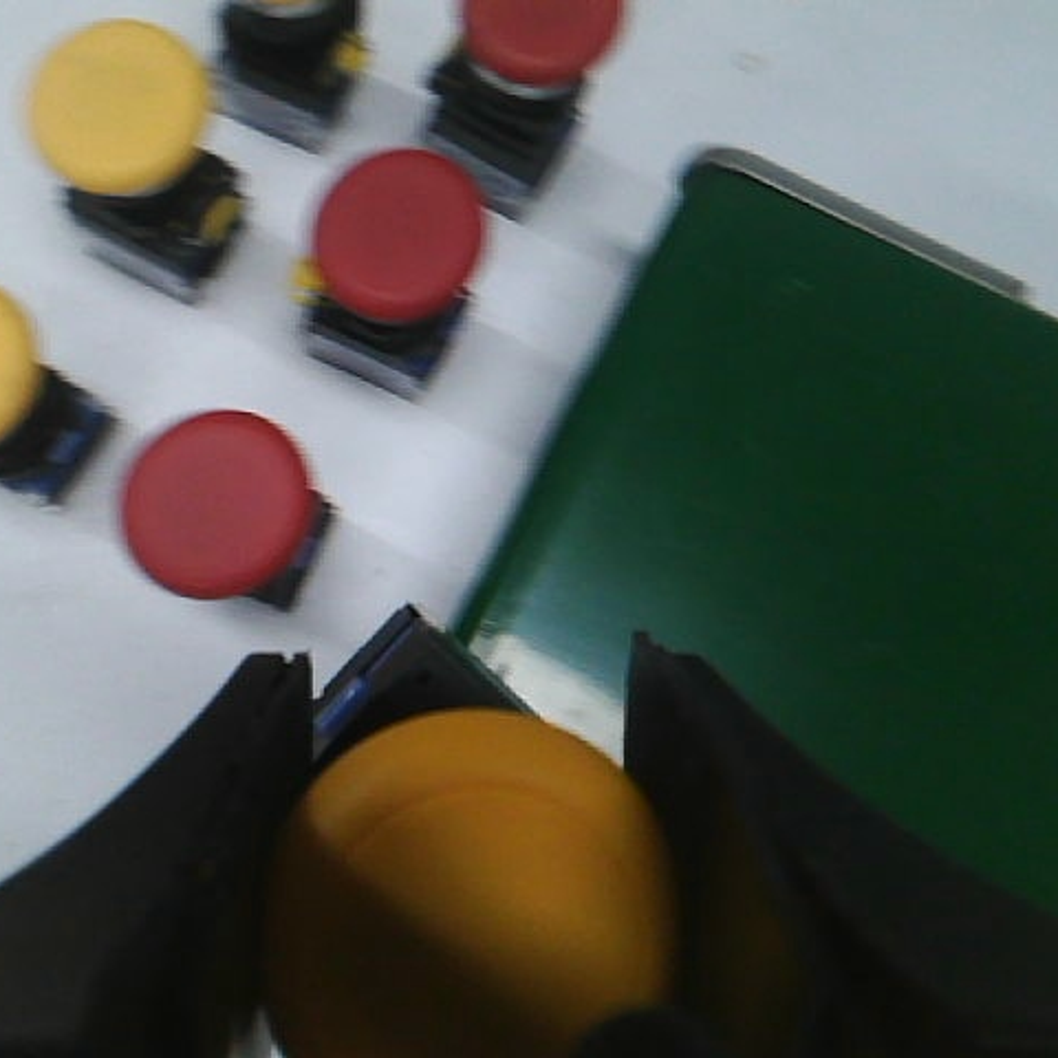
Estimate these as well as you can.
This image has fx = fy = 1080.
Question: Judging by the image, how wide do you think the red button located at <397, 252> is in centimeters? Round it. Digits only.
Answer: 3

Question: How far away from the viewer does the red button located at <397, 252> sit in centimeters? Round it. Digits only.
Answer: 22

